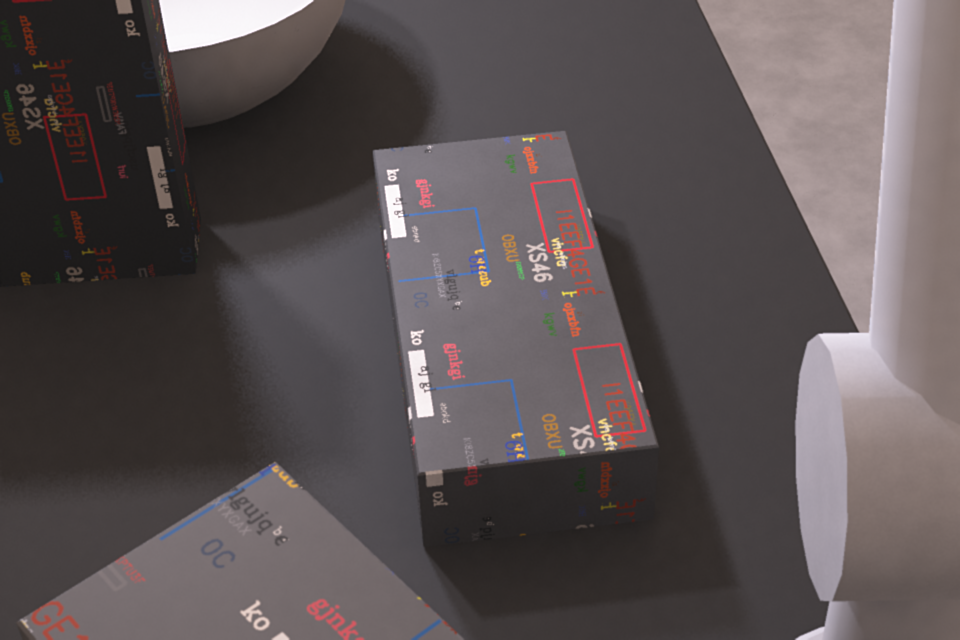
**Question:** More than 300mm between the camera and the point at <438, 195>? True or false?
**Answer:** True.

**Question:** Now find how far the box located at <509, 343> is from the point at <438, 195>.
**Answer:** 95mm.

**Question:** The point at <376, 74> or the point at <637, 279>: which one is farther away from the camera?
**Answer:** The point at <376, 74>.

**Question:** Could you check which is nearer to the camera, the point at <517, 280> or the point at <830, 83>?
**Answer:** The point at <517, 280>.

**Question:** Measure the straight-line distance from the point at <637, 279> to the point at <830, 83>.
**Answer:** 1682mm.

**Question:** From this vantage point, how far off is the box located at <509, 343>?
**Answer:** 594mm.

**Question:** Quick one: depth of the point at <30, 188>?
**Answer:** 652mm.

